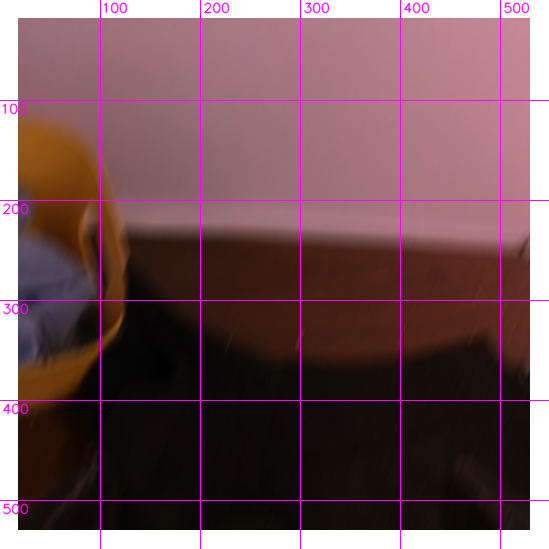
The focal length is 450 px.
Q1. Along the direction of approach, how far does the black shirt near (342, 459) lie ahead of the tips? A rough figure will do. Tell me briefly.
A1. Looks like 21 cm.

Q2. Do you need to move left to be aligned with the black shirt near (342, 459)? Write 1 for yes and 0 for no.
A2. 0

